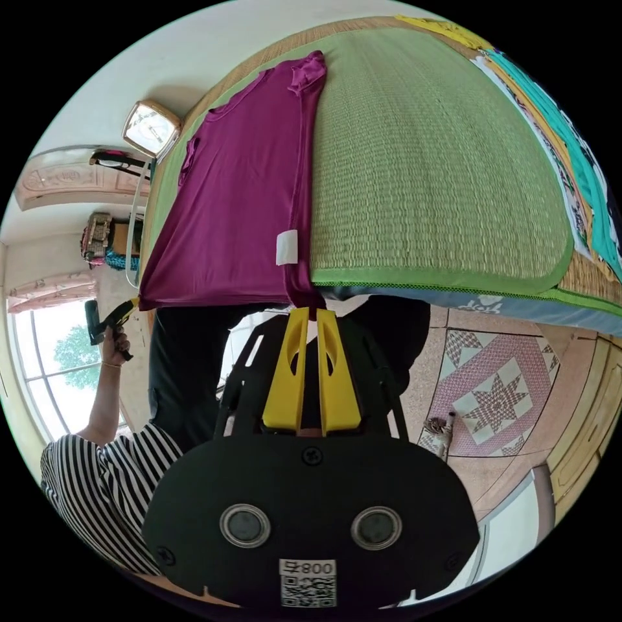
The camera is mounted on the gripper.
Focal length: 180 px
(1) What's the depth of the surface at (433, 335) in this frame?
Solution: 62.2 centimeters
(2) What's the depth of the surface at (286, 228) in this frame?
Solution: 20.8 centimeters
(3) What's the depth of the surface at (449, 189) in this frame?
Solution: 11.6 centimeters
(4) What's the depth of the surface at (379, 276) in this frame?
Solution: 15.7 centimeters
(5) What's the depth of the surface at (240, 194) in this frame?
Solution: 24.7 centimeters
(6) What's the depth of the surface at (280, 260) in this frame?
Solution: 19.5 centimeters
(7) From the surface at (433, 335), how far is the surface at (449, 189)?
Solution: 63.8 centimeters
